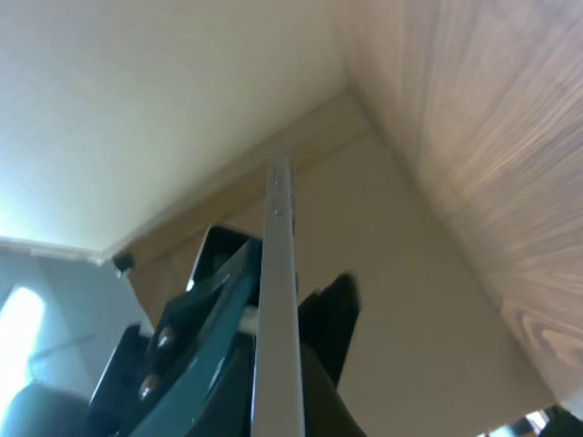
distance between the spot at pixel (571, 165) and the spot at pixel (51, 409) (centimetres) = 37
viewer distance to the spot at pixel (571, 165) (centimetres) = 29
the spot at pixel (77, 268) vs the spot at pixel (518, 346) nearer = spot at pixel (518, 346)
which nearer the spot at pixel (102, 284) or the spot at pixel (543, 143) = spot at pixel (543, 143)
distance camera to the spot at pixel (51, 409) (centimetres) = 19
